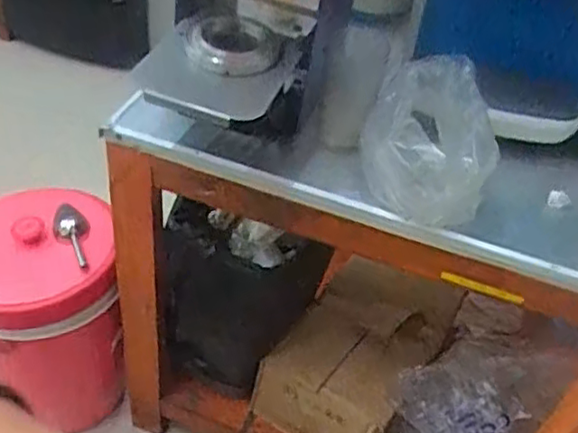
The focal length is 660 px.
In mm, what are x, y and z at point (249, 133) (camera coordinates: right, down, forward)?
(-50, -106, 844)

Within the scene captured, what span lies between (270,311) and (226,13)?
644mm

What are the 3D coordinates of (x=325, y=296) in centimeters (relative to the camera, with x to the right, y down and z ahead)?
(7.1, 15.6, 128.9)

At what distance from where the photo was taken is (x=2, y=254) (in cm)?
127.6

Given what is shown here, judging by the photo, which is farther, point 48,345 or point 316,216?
point 48,345

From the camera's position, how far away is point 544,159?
0.935 meters

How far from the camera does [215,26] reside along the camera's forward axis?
793 mm

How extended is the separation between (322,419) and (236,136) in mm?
677

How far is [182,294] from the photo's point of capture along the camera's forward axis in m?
1.197

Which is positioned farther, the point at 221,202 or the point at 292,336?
the point at 292,336

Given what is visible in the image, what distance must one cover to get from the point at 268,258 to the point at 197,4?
0.528 metres

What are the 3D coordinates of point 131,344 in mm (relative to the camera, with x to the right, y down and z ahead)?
(-303, 245, 1257)

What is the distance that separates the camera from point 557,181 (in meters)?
0.920

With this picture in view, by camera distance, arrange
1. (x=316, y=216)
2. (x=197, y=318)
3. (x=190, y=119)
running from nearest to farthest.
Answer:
(x=190, y=119)
(x=316, y=216)
(x=197, y=318)

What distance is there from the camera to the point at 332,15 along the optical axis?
0.884 metres

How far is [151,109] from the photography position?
767 mm

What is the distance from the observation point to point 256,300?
1.233 metres

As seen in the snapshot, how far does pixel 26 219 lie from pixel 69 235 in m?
0.083

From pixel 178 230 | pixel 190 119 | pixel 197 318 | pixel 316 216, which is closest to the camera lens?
pixel 190 119

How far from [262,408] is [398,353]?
0.308 metres

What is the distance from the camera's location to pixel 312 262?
3.932ft

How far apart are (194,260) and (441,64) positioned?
51.9 centimetres

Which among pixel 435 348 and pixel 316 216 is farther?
pixel 435 348
